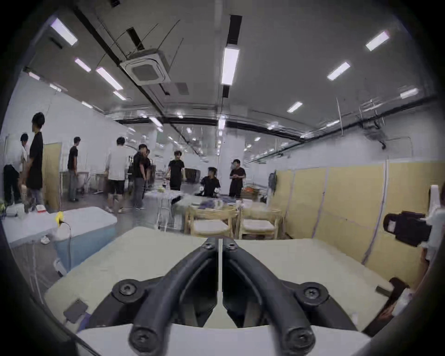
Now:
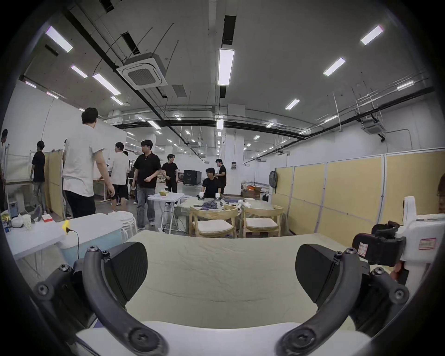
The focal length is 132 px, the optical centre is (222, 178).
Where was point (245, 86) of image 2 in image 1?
[249, 87]
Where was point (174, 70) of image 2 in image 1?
[178, 67]
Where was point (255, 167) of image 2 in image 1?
[254, 168]
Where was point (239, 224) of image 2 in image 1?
[236, 225]
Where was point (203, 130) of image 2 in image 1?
[204, 129]
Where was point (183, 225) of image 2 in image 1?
[179, 223]
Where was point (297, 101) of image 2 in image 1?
[300, 104]
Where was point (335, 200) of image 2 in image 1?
[335, 204]
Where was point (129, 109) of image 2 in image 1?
[131, 105]
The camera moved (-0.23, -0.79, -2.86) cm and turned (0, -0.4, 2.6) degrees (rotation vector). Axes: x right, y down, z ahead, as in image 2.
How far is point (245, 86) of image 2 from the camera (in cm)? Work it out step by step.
Match in image 1: (249, 87)
Lens distortion: too large to triangulate
Depth by eye ≈ 510.4 cm
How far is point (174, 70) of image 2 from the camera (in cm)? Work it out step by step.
Match in image 1: (178, 67)
Lens distortion: too large to triangulate
Depth by eye ≈ 394.4 cm
